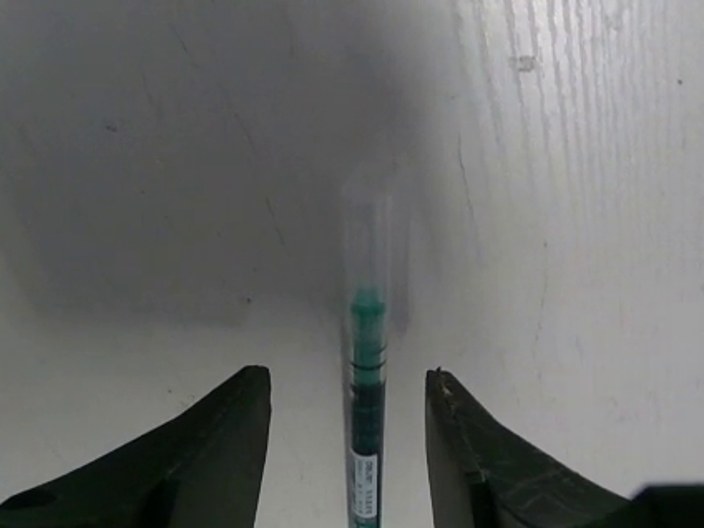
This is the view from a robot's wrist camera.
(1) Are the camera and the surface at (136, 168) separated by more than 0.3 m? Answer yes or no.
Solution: No
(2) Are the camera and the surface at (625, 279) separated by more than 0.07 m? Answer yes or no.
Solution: Yes
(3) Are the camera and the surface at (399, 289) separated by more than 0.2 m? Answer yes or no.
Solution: No
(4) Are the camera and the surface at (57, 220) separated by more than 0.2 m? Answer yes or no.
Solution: No
